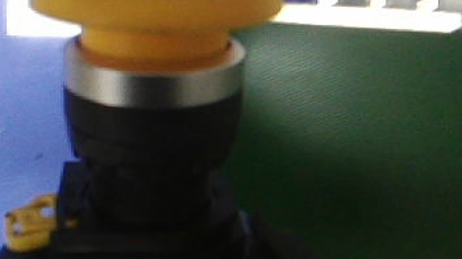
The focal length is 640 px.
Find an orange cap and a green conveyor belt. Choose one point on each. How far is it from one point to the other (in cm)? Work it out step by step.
Orange cap: pixel (159, 13), depth ≈ 9.6 cm
Green conveyor belt: pixel (407, 151), depth ≈ 19.8 cm
Gap in the image plane ≈ 8.1 cm
Depth gap = 19.8 - 9.6 = 10.2 cm
Distance = √(gap in the image plane² + depth gap²) = √(8.1² + 10.2²) = 13.0 cm
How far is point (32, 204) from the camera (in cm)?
12.1
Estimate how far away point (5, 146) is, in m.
0.274
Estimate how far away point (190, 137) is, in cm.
10.3
